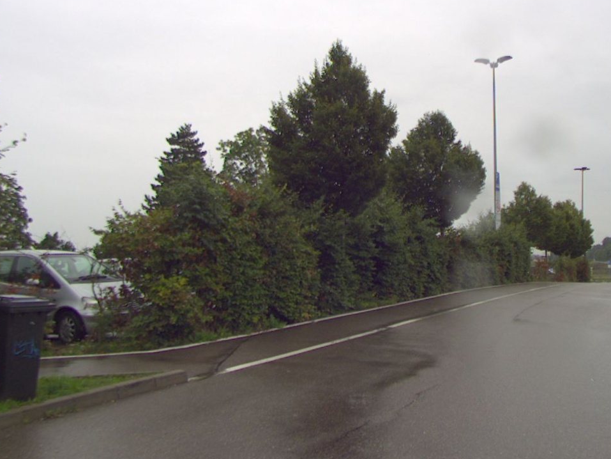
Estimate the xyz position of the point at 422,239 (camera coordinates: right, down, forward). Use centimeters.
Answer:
(371, 30, 1980)

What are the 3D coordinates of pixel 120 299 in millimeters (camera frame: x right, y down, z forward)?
(-2966, 1084, 10455)

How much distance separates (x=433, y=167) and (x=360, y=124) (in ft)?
22.8

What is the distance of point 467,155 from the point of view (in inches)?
866

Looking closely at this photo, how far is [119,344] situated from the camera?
984cm

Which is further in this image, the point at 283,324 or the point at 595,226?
the point at 595,226

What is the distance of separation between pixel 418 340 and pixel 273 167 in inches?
287

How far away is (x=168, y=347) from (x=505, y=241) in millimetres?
21721

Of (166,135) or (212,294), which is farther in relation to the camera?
(166,135)

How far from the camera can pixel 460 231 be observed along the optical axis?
24.6m

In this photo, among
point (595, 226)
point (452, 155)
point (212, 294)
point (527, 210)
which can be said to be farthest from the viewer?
point (595, 226)

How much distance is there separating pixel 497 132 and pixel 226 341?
76.9ft

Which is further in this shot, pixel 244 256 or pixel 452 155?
pixel 452 155

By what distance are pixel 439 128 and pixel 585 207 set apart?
1541 inches

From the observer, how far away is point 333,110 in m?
15.2

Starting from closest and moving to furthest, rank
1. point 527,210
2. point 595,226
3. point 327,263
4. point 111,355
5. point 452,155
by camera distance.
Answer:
point 111,355 → point 327,263 → point 452,155 → point 527,210 → point 595,226

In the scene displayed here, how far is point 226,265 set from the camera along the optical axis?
1104 cm

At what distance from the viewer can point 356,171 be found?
15.1 meters

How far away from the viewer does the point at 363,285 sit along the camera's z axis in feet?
52.9

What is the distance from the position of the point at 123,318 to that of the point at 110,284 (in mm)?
1063

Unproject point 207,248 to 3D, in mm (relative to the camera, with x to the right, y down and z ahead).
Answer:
(-1642, 323, 10890)

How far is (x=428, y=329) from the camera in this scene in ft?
37.2

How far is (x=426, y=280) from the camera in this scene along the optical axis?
19.7 m
